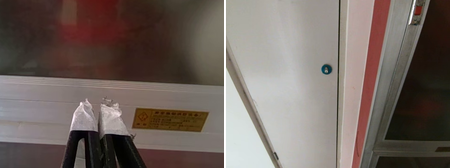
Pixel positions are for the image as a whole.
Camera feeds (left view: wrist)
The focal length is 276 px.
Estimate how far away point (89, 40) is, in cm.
29.6
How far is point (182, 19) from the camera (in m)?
0.276
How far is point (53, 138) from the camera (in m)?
0.377
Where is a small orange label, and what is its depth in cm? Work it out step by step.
Location: (169, 119)
Edge pixels: (134, 118), (205, 121)
Apparent size = √((205 - 134)² + (121 - 118)²) = 71 px
True size ≈ 9.1 cm
Depth = focal length · true size / apparent size = 276 · 9.1 / 71 = 35.4 cm
